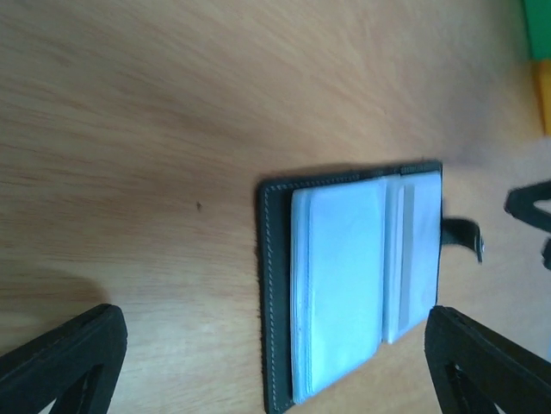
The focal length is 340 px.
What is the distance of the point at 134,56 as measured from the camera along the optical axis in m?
0.096

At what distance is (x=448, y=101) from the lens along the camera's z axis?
9.07 inches

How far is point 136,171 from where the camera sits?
0.100 metres

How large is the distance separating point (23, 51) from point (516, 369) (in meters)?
0.125

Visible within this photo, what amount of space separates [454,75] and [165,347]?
0.242 metres

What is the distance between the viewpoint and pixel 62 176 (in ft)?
0.288

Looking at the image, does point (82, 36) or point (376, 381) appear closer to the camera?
point (82, 36)

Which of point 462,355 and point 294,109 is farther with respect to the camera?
point 294,109

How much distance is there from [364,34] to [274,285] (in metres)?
0.126

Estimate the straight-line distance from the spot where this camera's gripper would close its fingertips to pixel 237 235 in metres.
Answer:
0.041

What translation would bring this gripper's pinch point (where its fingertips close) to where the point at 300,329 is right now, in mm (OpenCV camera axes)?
(11, 20, 50)

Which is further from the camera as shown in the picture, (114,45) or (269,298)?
(269,298)

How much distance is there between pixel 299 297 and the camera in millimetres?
142

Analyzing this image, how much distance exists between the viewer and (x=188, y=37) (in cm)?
10.6

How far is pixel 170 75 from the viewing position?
103 mm

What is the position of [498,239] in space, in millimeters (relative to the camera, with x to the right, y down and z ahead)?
(226, 35, 336)

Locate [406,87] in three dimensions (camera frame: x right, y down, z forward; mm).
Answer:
(77, -67, 193)

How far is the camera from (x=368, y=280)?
17.2 cm

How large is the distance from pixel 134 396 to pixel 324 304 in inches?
3.26

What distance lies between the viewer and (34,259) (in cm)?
8.6

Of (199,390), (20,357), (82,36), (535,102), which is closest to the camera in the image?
(20,357)

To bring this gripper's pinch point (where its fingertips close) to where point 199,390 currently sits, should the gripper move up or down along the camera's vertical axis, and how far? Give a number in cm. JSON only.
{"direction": "down", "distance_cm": 3.4}

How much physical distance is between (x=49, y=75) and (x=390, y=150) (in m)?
0.161

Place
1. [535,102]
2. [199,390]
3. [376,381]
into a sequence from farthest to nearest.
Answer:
[535,102] > [376,381] > [199,390]

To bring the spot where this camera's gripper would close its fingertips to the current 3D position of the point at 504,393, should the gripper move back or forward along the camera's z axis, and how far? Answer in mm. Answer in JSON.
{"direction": "back", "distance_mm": 33}

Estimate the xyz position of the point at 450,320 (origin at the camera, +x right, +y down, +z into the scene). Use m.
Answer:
(0.043, 0.028, 0.081)
